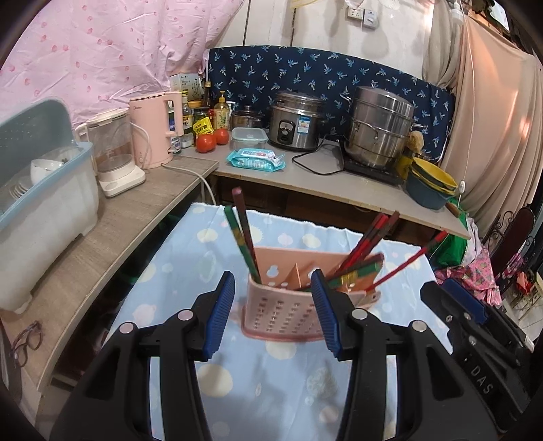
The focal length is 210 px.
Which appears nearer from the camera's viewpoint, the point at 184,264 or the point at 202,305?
the point at 202,305

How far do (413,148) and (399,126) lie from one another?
0.684 ft

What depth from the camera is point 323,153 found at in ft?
3.097

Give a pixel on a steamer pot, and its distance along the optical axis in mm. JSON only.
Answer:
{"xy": [379, 129], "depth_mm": 661}

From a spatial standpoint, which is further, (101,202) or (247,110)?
(247,110)

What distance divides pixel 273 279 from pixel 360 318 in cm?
22.0

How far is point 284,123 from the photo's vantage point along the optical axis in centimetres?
82.0

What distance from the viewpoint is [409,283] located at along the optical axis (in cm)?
41.0

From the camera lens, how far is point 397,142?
2.269 feet

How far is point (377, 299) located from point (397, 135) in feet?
2.298

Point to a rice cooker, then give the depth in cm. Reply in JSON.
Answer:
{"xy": [295, 122], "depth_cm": 80.4}

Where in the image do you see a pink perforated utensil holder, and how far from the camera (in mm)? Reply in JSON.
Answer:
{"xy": [285, 311], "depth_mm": 233}

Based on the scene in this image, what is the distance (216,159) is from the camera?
74.1 centimetres

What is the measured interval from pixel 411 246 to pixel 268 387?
555mm

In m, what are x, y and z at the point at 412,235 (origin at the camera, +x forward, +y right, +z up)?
(0.768, 0.619, -0.067)

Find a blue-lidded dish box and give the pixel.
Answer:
(44, 210)

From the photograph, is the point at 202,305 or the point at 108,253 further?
the point at 108,253

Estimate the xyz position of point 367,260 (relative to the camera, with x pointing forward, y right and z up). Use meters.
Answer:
(0.166, 0.083, -0.035)

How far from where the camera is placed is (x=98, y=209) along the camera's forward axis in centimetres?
40.2

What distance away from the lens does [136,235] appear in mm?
363

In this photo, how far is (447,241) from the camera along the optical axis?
28.87 inches
